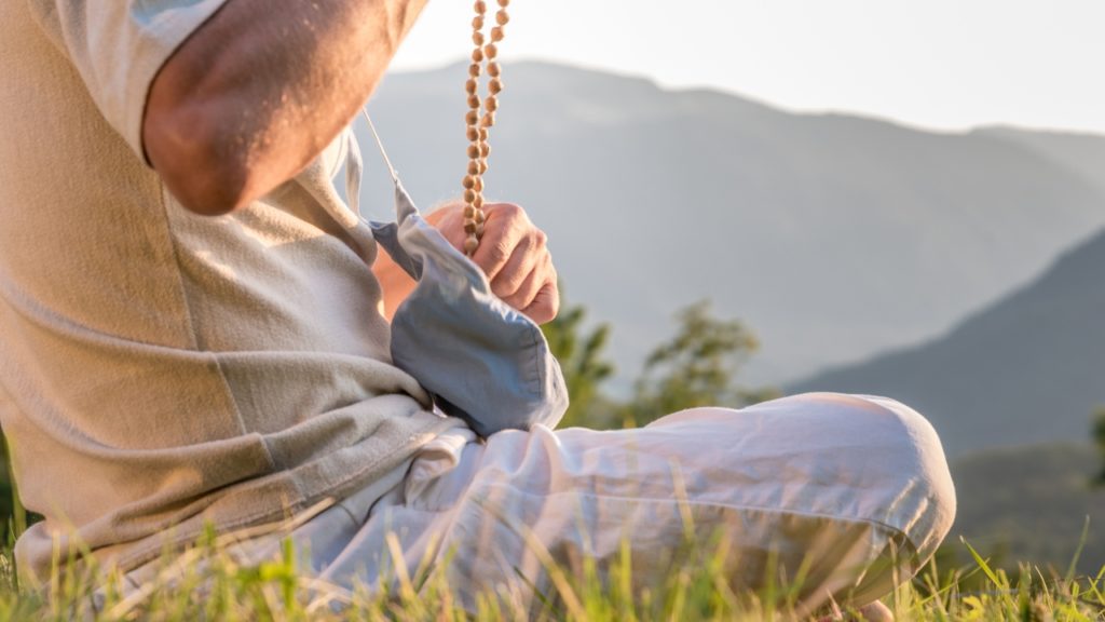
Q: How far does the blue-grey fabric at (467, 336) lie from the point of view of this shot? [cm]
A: 145.2 cm
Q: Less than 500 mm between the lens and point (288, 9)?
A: No
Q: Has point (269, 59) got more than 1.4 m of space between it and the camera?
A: No
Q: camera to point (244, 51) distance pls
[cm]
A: 114.7 cm
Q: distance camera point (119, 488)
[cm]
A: 132.6 cm
